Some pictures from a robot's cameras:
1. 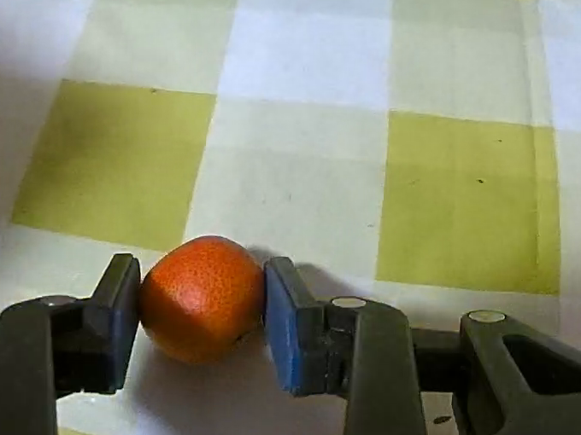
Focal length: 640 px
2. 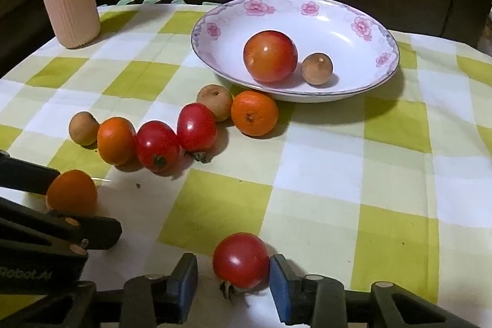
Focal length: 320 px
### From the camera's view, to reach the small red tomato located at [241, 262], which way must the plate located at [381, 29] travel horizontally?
Left.

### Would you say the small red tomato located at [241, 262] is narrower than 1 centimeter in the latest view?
No.

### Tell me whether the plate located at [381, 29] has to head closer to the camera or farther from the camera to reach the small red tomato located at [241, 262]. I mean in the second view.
Closer.

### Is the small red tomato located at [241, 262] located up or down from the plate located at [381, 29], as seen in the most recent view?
Down.

